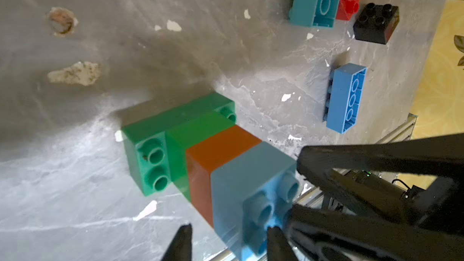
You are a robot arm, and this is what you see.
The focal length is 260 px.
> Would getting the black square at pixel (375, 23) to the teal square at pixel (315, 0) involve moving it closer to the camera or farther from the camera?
Closer
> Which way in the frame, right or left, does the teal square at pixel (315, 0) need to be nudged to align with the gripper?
Left
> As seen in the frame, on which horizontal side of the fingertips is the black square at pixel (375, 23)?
Right
